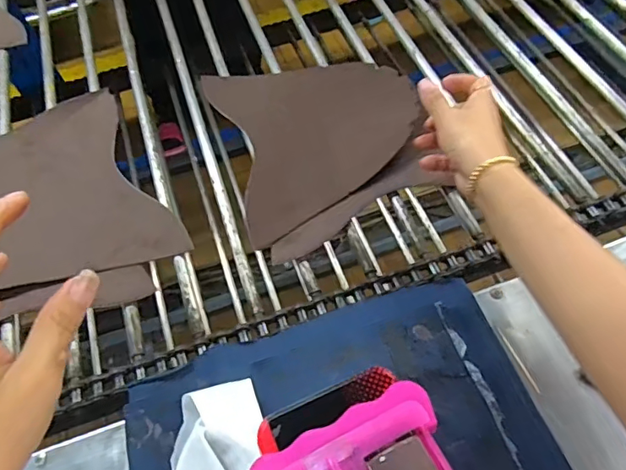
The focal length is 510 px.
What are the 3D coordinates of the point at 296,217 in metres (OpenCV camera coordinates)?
(-0.017, -0.018, 0.529)

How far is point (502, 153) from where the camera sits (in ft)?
1.40

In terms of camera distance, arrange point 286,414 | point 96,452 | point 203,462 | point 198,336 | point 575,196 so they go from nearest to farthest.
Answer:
point 286,414, point 203,462, point 96,452, point 198,336, point 575,196

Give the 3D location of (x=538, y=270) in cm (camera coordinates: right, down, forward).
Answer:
(16.7, 2.7, 38.2)

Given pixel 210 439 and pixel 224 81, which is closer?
pixel 210 439

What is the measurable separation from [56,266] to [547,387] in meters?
0.47

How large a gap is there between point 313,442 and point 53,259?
37.0cm

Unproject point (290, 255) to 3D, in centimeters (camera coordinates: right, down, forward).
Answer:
(-2.2, 2.0, 50.7)

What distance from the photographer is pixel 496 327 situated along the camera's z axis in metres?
0.44

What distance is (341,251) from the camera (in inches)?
19.83

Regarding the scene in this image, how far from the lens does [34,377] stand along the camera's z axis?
0.750ft

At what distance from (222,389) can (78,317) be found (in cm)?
16.6

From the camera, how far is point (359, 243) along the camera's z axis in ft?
1.66

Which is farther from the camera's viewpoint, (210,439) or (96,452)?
(96,452)

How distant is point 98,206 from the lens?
22.04 inches

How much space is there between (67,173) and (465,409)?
18.64 inches

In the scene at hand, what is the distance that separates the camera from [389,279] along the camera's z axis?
1.607ft

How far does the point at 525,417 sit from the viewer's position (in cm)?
39.6

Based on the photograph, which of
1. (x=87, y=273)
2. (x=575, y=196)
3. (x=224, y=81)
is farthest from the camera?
(x=224, y=81)

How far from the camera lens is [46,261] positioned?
0.52 meters

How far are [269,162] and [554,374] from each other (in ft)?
1.12

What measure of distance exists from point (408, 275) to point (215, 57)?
1.301 ft

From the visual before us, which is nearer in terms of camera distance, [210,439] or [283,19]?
[210,439]
